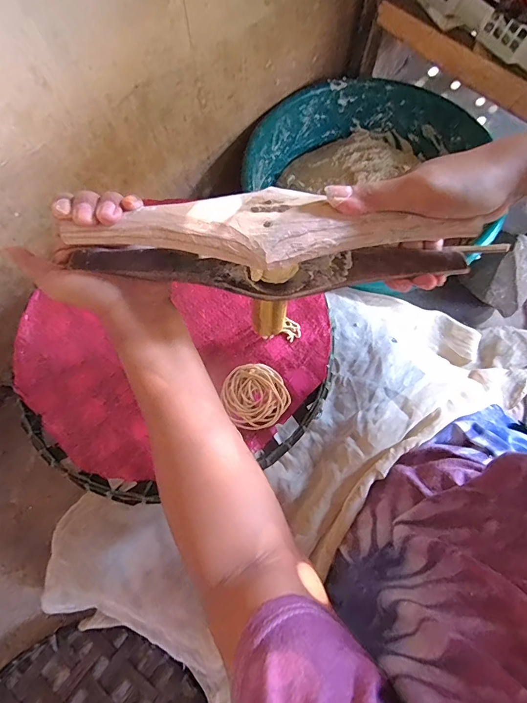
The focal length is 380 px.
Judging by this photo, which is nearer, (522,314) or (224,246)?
(224,246)

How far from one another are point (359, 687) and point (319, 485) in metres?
0.25

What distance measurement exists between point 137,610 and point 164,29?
0.68 metres

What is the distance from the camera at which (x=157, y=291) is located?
313mm

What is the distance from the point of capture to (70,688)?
514mm

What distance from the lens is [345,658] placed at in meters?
0.20

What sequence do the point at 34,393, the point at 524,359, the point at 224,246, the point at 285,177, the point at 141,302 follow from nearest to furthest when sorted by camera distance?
the point at 224,246 → the point at 141,302 → the point at 34,393 → the point at 524,359 → the point at 285,177

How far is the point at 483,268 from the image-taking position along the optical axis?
65.6 centimetres

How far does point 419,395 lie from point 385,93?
0.60 m

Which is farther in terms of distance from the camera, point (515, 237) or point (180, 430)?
point (515, 237)

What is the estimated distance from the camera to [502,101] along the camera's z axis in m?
0.61

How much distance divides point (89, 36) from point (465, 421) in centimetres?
58.8

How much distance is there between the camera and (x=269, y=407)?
0.40 meters

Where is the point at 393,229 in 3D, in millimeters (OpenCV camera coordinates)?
(89, -84, 264)

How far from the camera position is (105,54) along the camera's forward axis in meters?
0.44

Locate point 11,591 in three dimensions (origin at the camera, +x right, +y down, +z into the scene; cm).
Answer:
(-37.0, 35.3, 56.4)

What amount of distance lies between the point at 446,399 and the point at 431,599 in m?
0.24

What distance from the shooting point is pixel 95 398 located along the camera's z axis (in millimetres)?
409

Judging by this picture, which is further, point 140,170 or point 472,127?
point 472,127

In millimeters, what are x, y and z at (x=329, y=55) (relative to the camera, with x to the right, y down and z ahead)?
(121, -539, 699)

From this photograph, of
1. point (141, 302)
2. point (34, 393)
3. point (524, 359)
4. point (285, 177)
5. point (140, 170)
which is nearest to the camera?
point (141, 302)

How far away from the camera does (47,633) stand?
539 millimetres

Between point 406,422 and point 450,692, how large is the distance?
26.8cm
